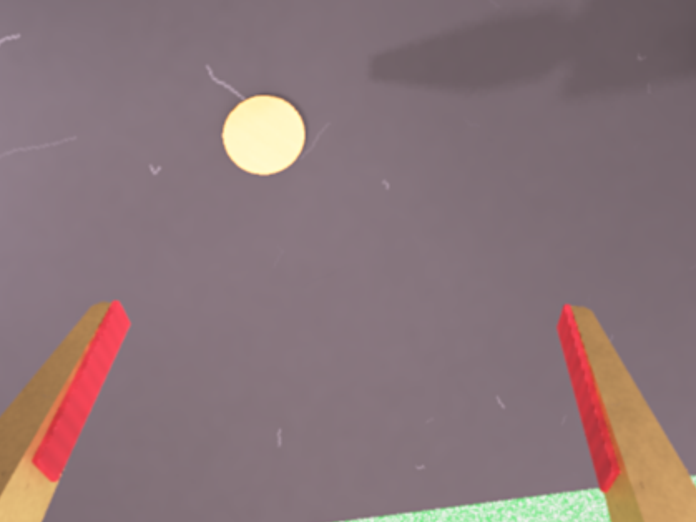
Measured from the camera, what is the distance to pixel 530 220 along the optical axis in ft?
0.720

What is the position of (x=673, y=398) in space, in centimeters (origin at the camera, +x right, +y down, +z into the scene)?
(20.0, 8.3, 32.8)

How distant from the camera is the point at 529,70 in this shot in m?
0.185

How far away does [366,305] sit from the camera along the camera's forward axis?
8.43 inches

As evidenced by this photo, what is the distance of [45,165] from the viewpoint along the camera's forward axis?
0.153 m

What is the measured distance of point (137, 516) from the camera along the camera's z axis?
23.1 centimetres

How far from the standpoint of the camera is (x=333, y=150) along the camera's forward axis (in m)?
0.177

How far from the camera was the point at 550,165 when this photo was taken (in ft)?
0.685

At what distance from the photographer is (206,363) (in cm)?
20.4
